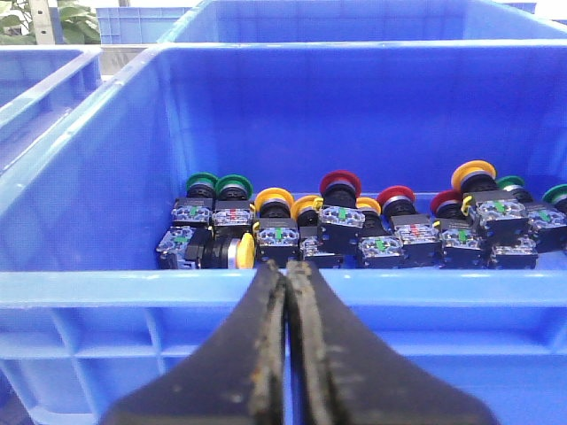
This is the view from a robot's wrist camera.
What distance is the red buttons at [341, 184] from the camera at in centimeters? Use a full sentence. The image puts the red buttons at [341, 184] at a depth of 38.4 cm.
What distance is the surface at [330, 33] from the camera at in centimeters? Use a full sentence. The image puts the surface at [330, 33] at a depth of 67.7 cm.
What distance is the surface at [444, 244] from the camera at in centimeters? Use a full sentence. The image puts the surface at [444, 244] at a depth of 36.5 cm.
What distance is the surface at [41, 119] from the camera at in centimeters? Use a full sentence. The image puts the surface at [41, 119] at a depth of 29.4 cm.
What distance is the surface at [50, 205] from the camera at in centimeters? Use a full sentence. The image puts the surface at [50, 205] at a depth of 20.7 cm.
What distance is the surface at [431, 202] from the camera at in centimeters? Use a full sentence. The image puts the surface at [431, 202] at a depth of 42.7 cm.
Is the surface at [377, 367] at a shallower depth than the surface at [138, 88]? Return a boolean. True
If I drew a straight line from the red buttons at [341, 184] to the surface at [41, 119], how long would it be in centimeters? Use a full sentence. As the crow flies, the red buttons at [341, 184] to the surface at [41, 119] is 23.4 cm.
